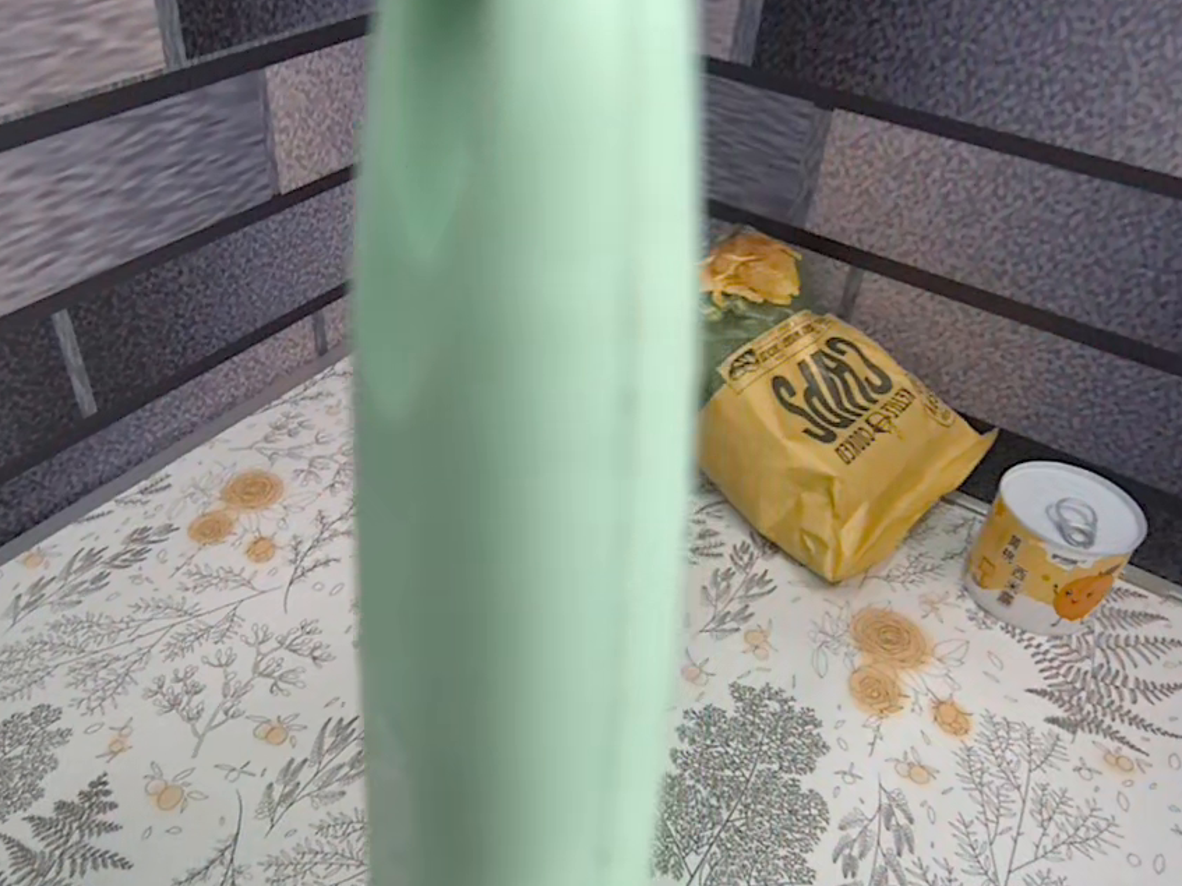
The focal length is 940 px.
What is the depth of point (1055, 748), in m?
0.49
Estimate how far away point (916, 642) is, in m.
0.54
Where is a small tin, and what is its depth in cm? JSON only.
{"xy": [1062, 530], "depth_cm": 51.7}
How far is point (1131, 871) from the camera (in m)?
0.44
